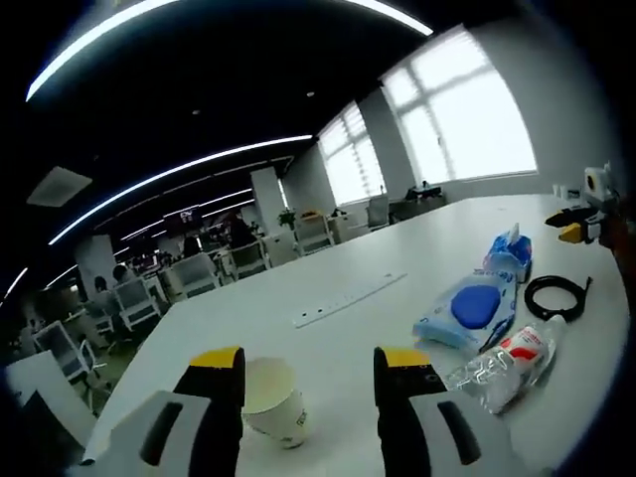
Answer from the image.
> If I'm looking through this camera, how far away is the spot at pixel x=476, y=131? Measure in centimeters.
144 centimeters
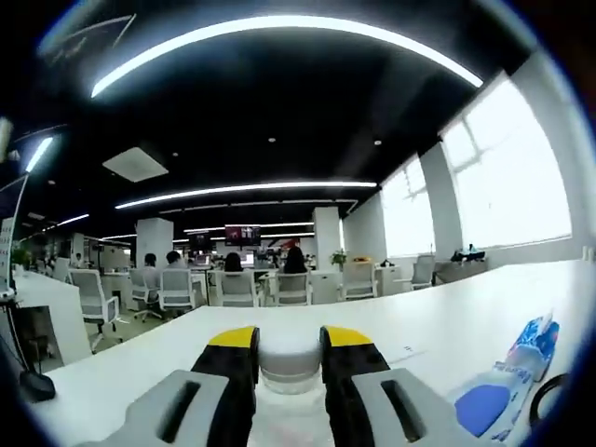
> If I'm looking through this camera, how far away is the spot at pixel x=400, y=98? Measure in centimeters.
183 centimeters
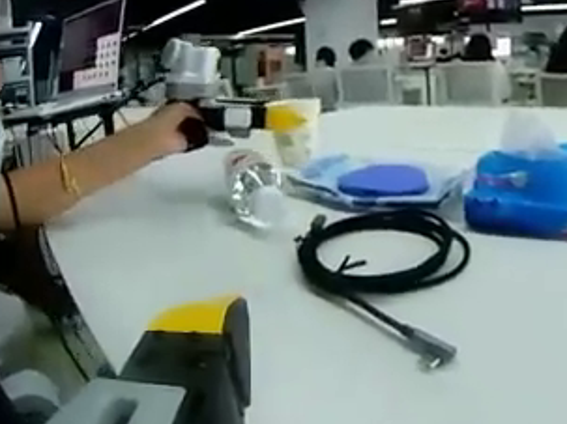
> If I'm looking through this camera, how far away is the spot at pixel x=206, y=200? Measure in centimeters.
52 centimeters
